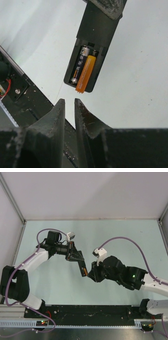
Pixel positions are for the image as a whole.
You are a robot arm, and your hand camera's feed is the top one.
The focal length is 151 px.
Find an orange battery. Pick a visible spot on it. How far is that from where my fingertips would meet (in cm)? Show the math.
Where the fingertips would meet: at (69, 102), depth ≈ 14.9 cm
Orange battery: at (85, 73), depth ≈ 16.9 cm
Forward = object depth − fingertip depth = 16.9 − 14.9 = 2.0 cm
Right of the fingertips ≈ 1.8 cm
Down from the fingertips ≈ -2.9 cm
Total distance = √(forward² + right² + down²) = √(2.0² + 1.8² + (-2.9)²) = 4.0 cm
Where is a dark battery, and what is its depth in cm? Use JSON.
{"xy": [79, 66], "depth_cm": 17.4}
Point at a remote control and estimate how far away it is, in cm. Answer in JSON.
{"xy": [94, 38], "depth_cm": 16.0}
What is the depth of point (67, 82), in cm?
18.1
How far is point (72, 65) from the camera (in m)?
0.18
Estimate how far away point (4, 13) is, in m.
0.51
